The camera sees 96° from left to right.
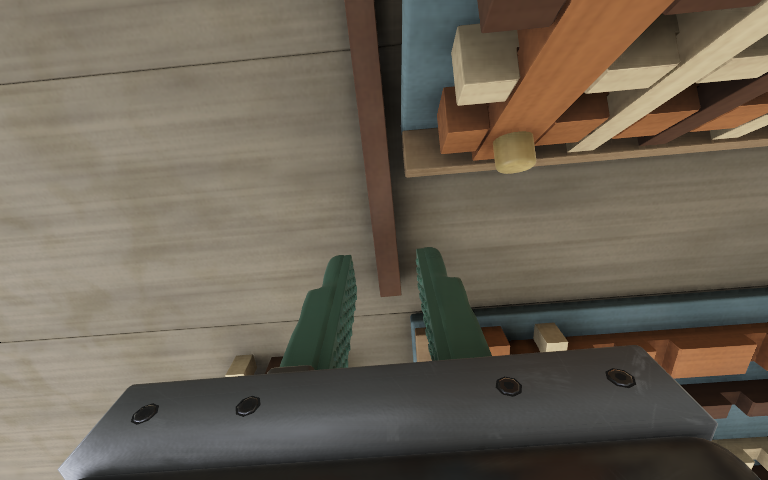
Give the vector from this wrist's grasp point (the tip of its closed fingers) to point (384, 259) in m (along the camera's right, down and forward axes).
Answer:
(-0.001, -0.004, 0.024)

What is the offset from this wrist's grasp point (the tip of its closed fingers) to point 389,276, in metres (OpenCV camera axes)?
(0.002, 0.006, 0.029)

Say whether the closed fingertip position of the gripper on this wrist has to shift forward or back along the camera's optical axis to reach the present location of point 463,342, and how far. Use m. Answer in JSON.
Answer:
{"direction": "back", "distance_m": 0.066}

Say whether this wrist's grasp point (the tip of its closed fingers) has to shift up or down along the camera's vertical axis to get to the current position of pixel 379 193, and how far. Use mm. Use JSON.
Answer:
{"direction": "up", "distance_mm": 37}

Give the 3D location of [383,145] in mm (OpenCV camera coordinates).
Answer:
(0, -44, 164)

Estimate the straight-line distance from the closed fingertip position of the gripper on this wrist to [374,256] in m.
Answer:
0.044

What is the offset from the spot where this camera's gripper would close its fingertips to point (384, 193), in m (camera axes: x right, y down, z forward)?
(-0.001, -0.037, 0.010)

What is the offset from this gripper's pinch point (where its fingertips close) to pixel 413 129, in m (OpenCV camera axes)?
(0.013, -0.066, 0.002)

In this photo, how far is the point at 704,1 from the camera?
72 millimetres

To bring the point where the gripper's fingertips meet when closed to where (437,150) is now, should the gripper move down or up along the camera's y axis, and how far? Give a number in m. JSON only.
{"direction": "up", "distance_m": 0.056}

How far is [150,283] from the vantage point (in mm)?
214

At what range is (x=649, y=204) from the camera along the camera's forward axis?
0.638ft

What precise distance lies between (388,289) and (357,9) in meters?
0.133

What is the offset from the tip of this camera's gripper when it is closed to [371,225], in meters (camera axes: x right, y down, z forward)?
(-0.008, -0.022, 0.036)

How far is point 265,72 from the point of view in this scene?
16.8cm

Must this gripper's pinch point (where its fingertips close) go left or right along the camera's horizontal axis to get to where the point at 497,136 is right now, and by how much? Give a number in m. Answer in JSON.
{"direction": "right", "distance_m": 0.043}

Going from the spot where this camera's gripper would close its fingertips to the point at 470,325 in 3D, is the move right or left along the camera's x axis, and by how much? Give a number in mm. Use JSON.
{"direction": "right", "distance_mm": 25}

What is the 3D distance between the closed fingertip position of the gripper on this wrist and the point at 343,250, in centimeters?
4.9
